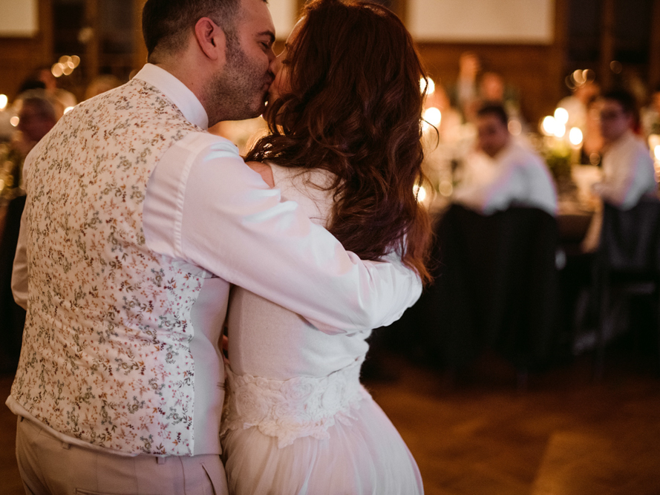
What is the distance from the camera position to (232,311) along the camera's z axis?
114 centimetres

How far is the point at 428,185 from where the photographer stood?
1333mm

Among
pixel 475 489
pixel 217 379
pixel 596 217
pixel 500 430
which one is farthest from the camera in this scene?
pixel 596 217

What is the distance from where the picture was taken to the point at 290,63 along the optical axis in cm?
118

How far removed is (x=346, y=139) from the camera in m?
1.16

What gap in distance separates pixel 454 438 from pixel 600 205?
1.68 meters

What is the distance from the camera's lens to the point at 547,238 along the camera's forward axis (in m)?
3.20

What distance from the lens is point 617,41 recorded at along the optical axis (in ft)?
29.7

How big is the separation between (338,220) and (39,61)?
33.1ft

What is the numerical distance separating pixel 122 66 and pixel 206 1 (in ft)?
30.9

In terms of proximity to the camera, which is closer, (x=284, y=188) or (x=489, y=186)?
(x=284, y=188)

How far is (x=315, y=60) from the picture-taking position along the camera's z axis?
116 cm

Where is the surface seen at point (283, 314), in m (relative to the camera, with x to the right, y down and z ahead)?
(-0.08, 0.12, 1.11)

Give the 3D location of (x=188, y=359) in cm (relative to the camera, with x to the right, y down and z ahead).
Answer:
(-24, 19, 102)

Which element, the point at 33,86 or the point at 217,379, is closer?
the point at 217,379

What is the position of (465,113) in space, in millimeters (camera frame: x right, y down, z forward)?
(1783, -1773, 7964)

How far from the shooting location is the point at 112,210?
0.97m

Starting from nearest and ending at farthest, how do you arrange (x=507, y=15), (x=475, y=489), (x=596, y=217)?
(x=475, y=489)
(x=596, y=217)
(x=507, y=15)

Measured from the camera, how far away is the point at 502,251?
10.6 ft

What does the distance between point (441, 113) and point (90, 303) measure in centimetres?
637

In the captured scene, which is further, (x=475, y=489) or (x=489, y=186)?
(x=489, y=186)

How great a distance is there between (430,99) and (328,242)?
5403 mm

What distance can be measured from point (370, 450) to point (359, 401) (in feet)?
0.37
